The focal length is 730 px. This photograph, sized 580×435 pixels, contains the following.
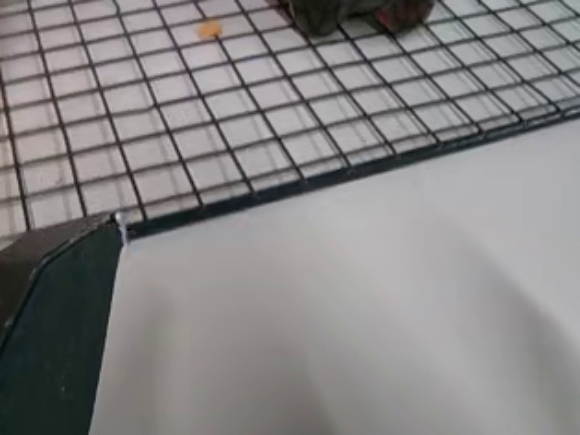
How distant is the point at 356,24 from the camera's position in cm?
23.9

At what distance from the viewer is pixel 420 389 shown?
147mm

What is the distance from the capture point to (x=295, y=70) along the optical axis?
22.0cm

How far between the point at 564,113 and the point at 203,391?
0.132 meters

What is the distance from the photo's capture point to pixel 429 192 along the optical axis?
0.187 meters

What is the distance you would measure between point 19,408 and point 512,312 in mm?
119

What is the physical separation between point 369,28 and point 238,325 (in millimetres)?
124

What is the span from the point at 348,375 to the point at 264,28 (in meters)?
0.129

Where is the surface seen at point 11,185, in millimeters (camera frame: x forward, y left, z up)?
(183, 70, 8)

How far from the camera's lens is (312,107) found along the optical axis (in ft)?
0.681

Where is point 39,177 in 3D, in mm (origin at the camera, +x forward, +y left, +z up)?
(186, 63, 10)

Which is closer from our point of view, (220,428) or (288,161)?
(220,428)

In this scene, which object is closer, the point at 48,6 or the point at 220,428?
the point at 220,428

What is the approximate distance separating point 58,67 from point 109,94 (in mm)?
23

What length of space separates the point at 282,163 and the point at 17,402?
12.8cm

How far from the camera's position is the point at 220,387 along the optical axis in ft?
0.480

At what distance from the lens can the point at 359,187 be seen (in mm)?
187

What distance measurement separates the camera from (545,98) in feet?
0.705

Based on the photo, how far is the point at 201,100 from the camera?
20.9cm

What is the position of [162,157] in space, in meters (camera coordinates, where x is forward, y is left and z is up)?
(0.191, 0.033, 0.016)
